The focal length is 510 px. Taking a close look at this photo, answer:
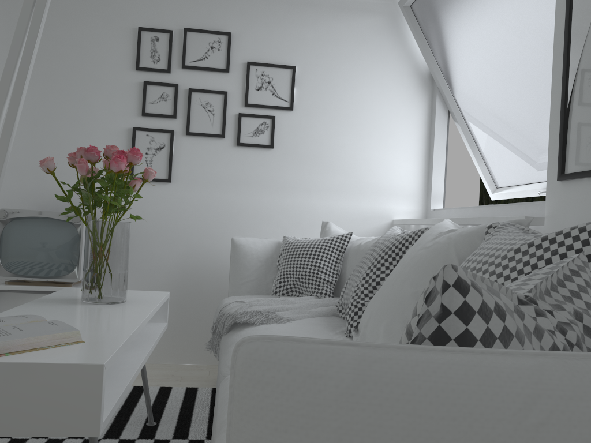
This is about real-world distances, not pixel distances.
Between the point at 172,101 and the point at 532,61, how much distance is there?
1.91m

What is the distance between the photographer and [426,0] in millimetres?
2850

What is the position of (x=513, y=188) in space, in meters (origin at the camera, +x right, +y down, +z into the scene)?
(1.24, -0.19, 2.90)

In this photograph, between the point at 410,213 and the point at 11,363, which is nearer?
the point at 11,363

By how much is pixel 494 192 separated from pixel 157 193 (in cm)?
201

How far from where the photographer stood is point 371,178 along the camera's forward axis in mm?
3140

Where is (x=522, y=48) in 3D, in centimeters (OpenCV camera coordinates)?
(103, -78, 232)

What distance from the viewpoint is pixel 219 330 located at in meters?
2.17

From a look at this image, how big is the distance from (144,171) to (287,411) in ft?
6.14

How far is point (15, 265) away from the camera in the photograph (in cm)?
253

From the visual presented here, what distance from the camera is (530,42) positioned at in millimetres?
2253

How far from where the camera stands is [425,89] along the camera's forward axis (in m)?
3.18

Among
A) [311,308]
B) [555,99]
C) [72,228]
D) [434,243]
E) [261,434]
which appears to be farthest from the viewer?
[72,228]

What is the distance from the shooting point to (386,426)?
0.96 feet

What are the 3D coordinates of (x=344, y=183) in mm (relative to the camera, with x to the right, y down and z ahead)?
(297, -230, 3118)

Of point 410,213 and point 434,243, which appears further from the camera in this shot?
point 410,213

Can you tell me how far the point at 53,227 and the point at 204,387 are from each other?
3.61 ft

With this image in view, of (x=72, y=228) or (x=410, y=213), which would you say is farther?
(x=410, y=213)

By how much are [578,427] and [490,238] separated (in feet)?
3.48

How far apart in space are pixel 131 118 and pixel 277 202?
978 millimetres

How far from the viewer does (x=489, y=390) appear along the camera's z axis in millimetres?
299

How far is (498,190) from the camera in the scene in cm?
306

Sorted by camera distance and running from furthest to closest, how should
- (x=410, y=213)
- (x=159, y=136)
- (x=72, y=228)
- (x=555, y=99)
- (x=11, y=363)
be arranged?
(x=410, y=213)
(x=159, y=136)
(x=72, y=228)
(x=555, y=99)
(x=11, y=363)
